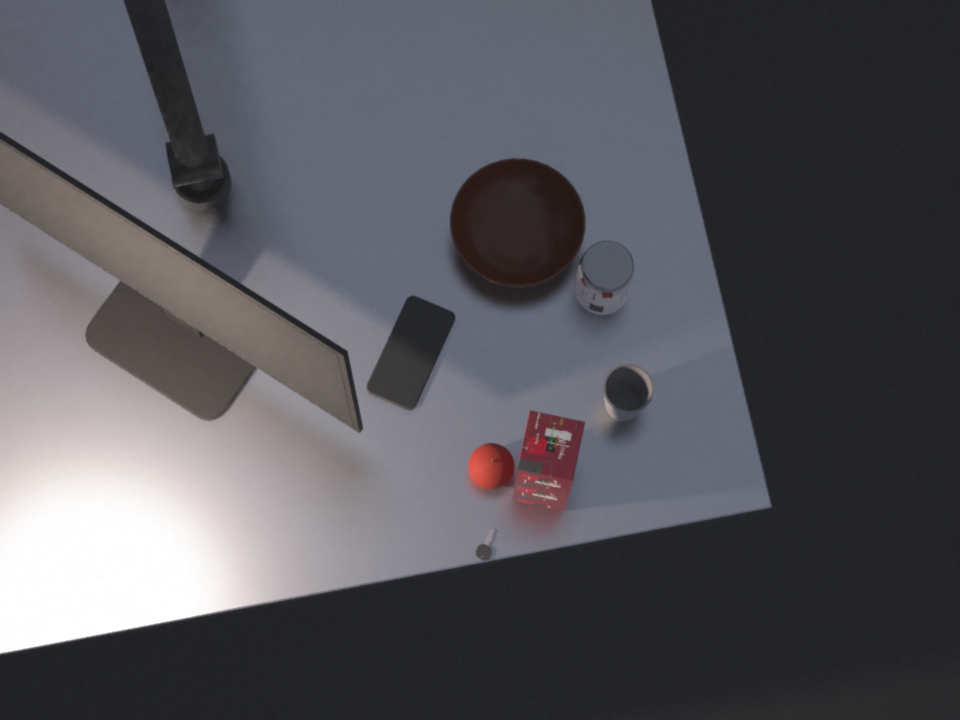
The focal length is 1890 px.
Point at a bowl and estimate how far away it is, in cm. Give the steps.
Location: (517, 222)
Opposite edges: (471, 176), (564, 269)
Span in pixels = sqrt((564 - 471)**2 + (269 - 176)**2) = 132 px
Physical span ~ 17.8 cm
Depth = focal length * physical span / span in pixels = 1890 * 17.8 / 132 = 254.9 cm
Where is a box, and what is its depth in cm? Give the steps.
Location: (548, 460)
Opposite edges: (520, 454), (575, 466)
Span in pixels = sqrt((575 - 520)**2 + (466 - 454)**2) = 56 px
Physical span ~ 6.9 cm
Depth = focal length * physical span / span in pixels = 1890 * 6.9 / 56 = 232.9 cm
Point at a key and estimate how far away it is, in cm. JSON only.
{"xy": [485, 547], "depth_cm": 245.0}
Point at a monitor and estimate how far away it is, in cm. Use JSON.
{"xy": [186, 301], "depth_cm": 228.5}
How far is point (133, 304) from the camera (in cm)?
252.4
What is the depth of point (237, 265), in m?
2.551
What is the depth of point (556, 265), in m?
2.534
